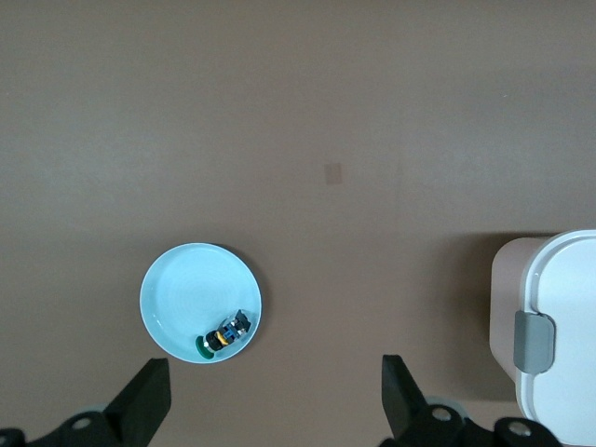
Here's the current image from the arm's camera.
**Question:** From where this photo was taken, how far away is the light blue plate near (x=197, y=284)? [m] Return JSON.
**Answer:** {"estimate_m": 0.550}

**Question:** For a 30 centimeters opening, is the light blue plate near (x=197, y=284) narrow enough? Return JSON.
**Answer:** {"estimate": true}

